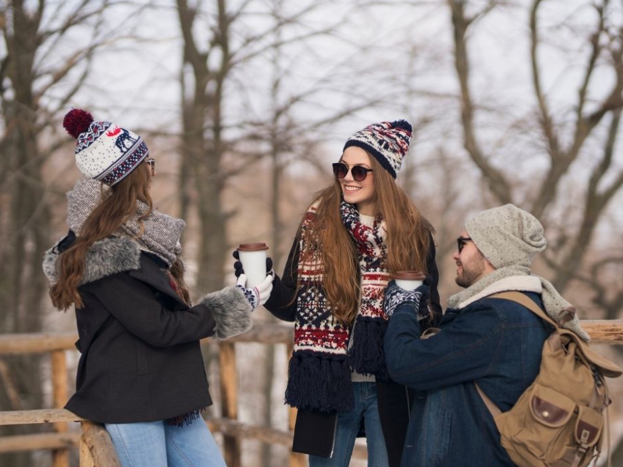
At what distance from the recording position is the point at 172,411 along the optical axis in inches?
87.2

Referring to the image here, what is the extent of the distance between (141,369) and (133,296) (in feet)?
0.78

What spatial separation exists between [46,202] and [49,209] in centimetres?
67

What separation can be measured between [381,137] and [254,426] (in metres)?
2.25

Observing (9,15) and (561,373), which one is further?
(9,15)

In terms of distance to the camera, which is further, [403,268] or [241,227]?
[241,227]

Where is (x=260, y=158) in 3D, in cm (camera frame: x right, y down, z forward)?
(-64, -96, 913)

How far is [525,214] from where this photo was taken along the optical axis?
223cm

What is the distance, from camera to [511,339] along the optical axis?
6.69 ft

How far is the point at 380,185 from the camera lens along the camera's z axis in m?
2.56

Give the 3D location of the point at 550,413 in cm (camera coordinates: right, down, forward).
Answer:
(65, 49, 195)

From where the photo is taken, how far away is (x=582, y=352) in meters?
2.03

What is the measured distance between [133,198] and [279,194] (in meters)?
12.4

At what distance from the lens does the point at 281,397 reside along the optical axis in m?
22.1

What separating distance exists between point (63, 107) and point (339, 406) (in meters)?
6.45

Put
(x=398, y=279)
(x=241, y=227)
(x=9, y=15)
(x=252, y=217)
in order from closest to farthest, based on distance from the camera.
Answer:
(x=398, y=279) → (x=9, y=15) → (x=241, y=227) → (x=252, y=217)

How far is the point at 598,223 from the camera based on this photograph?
33.6ft

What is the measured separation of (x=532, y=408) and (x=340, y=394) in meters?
0.68

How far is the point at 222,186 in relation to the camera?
9736mm

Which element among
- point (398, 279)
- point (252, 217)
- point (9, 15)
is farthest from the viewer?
point (252, 217)

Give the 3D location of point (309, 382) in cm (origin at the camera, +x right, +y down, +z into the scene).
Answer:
(-1, 51, 245)

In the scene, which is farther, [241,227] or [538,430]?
[241,227]

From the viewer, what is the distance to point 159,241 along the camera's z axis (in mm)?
2246
